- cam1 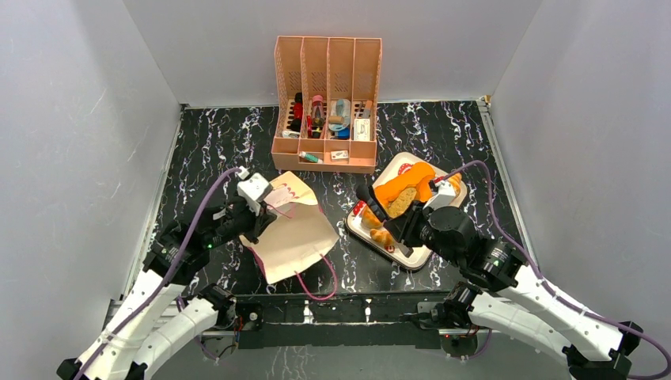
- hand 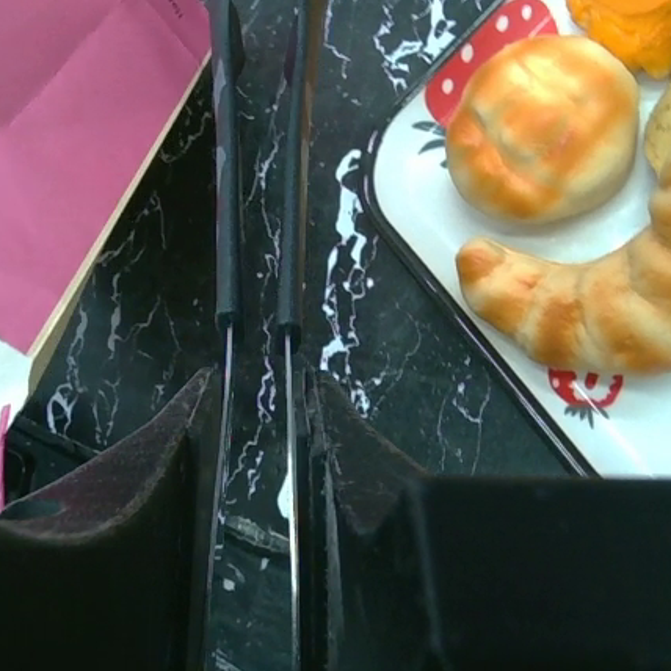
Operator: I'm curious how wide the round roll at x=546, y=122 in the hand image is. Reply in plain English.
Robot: 3.0 in, roughly.
